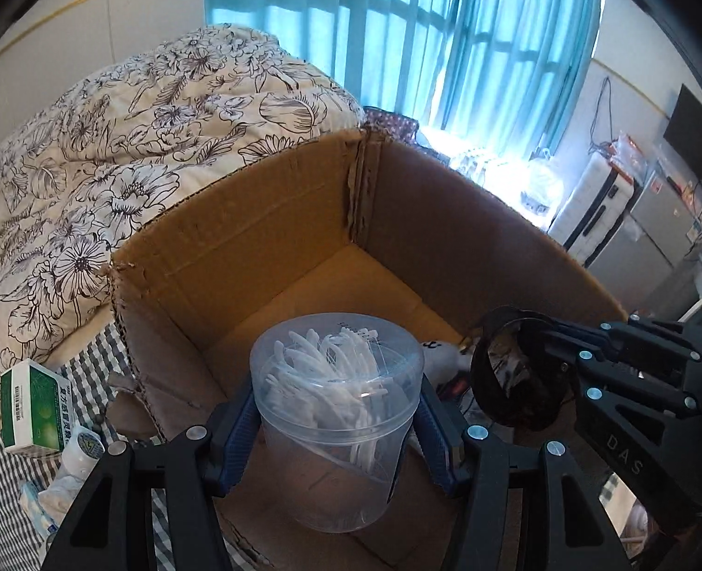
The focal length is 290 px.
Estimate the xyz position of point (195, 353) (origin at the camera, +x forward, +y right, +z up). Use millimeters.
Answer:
(211, -131, -56)

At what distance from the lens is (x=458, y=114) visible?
1.700 meters

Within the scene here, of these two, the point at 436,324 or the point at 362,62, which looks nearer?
the point at 436,324

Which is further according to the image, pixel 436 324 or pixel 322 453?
pixel 436 324

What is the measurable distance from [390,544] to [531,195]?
1.594 m

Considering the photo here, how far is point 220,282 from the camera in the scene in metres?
0.201

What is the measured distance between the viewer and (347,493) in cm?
8.0

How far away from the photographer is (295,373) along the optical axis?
0.262ft

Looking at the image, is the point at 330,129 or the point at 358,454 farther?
the point at 330,129

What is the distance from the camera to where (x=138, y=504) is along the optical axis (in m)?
0.040

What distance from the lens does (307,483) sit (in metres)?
0.079

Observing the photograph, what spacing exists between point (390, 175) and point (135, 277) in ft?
0.660

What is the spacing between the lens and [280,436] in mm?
78

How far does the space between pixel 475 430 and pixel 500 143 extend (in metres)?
2.078

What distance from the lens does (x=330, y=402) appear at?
74 millimetres

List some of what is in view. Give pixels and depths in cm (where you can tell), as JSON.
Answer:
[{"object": "open cardboard box", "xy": [262, 236], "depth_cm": 20.6}, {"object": "checked cloth", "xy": [3, 488]}, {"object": "floral quilt", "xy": [114, 139]}, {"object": "suitcase", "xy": [597, 203]}, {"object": "clear plastic jar", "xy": [334, 404]}]

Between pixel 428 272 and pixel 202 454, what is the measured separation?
23.5 cm

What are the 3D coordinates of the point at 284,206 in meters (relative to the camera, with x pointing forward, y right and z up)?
(0.204, -0.049, 0.059)
